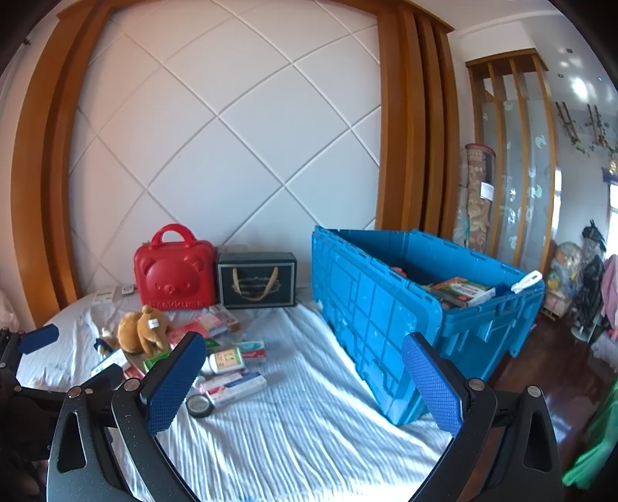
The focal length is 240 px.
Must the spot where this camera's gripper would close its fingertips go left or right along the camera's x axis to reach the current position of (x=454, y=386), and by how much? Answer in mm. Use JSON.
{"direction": "right", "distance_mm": 54}

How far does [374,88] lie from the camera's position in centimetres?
91.7

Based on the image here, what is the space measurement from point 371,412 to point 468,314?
30.0 centimetres

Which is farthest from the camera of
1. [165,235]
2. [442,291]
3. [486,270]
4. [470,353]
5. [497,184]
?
[497,184]

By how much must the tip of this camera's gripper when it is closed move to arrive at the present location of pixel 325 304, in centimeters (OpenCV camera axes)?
(5.6, 7.5, 49.9)

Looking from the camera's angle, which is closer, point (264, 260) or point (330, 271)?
point (330, 271)

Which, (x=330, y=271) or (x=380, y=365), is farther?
(x=330, y=271)

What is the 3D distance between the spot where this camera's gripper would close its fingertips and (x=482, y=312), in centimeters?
28.3

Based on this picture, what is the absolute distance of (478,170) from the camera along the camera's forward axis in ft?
3.405

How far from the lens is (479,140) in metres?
1.182

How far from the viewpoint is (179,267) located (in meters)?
0.690

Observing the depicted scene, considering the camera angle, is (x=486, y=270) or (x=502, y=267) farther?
(x=486, y=270)

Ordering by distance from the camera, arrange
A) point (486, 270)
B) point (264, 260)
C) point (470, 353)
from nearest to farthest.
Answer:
point (470, 353)
point (486, 270)
point (264, 260)

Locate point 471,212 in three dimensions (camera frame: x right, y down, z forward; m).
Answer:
(0.983, -0.296, 1.128)

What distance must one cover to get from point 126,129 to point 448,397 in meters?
1.193

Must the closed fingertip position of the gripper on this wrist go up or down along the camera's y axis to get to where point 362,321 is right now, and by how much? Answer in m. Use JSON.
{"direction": "down", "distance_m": 0.070}

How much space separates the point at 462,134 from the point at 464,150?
21.3 centimetres

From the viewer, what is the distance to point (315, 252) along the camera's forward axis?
71.9cm

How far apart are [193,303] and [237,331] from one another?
0.656ft

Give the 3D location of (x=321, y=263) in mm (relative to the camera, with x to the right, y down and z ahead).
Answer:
(49, 1, 654)

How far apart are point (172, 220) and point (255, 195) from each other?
1.223 ft

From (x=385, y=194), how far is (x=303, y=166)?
0.382m

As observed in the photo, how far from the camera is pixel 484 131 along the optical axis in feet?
3.776

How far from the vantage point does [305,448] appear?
0.333m

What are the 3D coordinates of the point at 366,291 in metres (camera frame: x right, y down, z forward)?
(0.109, 0.049, 0.403)

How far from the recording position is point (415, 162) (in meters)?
0.938

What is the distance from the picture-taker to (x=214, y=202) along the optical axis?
2.989 feet
